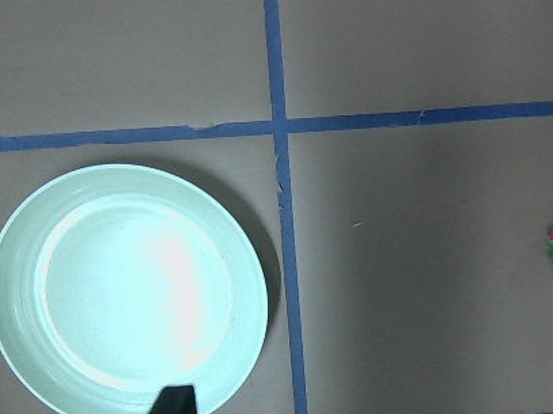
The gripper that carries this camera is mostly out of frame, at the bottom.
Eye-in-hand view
With the gripper as reference, the plate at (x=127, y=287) sits to the left.
Measured along the approach axis, the fingertips are short of the plate by 0.299 m.
